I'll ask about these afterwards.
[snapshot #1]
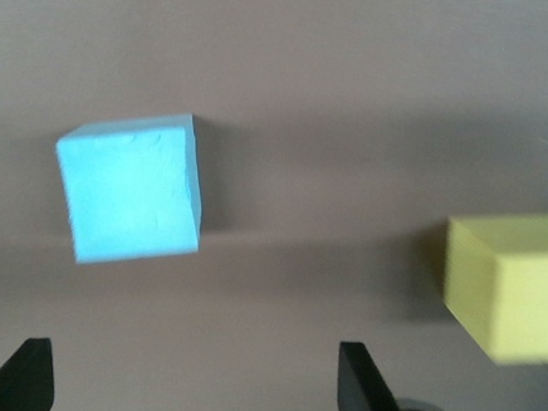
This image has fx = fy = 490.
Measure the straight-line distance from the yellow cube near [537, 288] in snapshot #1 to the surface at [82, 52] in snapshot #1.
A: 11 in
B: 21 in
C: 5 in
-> A: 11 in
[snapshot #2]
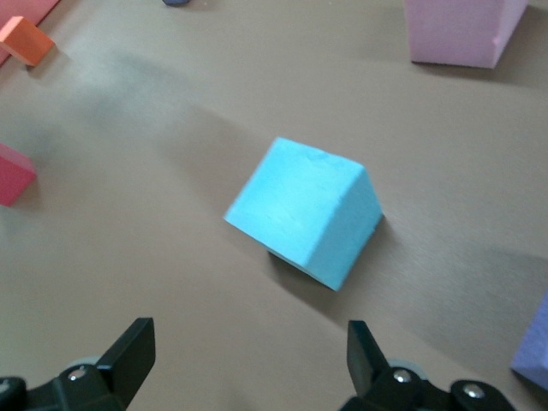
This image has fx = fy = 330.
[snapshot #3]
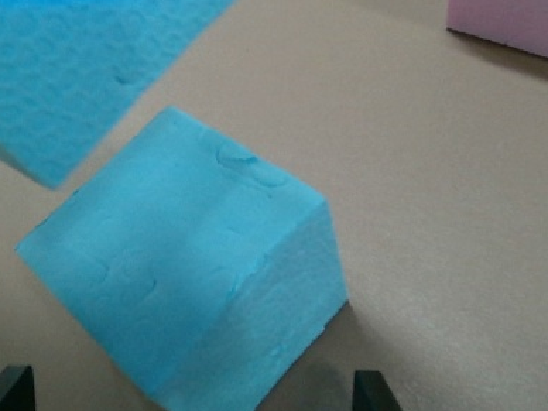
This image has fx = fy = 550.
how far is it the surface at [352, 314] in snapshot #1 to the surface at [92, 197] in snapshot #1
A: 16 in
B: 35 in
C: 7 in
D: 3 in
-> C: 7 in
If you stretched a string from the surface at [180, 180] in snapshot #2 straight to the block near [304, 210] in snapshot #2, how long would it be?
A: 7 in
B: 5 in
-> A: 7 in
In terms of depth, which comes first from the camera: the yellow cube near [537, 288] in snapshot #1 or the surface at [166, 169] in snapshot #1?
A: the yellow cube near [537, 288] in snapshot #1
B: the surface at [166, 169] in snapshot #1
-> B: the surface at [166, 169] in snapshot #1
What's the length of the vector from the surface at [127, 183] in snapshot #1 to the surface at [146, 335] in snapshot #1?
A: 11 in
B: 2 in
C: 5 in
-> C: 5 in
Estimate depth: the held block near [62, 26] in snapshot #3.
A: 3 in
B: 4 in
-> B: 4 in
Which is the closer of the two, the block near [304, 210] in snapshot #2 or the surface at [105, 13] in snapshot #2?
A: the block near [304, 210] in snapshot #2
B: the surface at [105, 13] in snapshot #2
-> A: the block near [304, 210] in snapshot #2
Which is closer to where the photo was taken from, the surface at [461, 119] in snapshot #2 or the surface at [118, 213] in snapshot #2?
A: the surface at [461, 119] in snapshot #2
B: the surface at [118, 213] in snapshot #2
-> A: the surface at [461, 119] in snapshot #2
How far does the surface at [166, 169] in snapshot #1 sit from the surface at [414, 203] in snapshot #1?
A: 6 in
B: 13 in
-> A: 6 in
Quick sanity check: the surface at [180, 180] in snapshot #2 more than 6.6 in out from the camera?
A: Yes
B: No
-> A: Yes
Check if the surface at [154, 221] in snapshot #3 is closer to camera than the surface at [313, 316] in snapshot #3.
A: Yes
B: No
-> A: Yes
